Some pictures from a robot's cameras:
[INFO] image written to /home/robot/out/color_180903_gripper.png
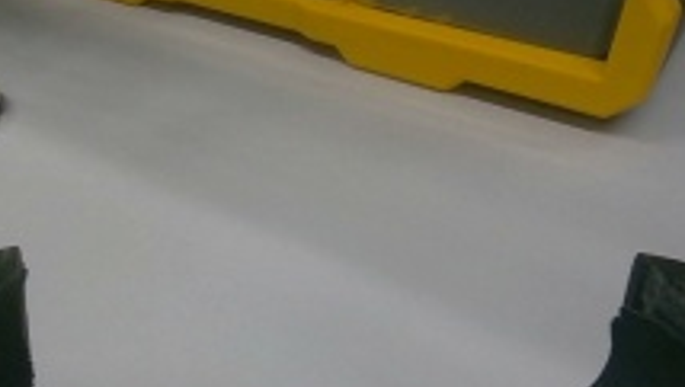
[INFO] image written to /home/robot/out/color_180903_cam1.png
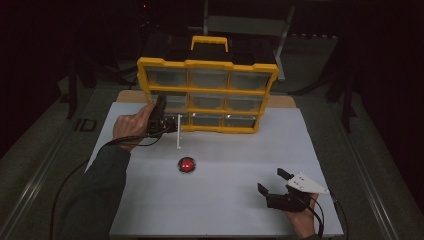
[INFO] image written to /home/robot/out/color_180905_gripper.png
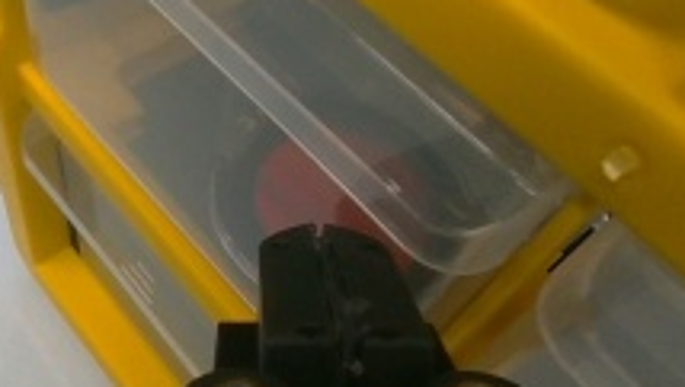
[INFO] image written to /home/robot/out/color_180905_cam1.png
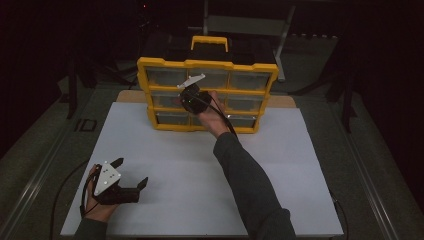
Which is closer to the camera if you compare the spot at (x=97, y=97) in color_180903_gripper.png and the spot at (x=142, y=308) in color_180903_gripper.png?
Going with the spot at (x=142, y=308) in color_180903_gripper.png.
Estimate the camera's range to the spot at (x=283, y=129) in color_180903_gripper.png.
Roughly 294 mm from the viewpoint.
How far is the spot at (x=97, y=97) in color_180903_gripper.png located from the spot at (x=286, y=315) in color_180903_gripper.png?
Roughly 161 mm.
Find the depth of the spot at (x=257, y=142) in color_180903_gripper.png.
I'd say 286 mm.
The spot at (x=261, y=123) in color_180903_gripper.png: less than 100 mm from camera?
no
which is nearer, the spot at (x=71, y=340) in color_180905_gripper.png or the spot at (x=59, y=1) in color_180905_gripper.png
The spot at (x=59, y=1) in color_180905_gripper.png is closer.
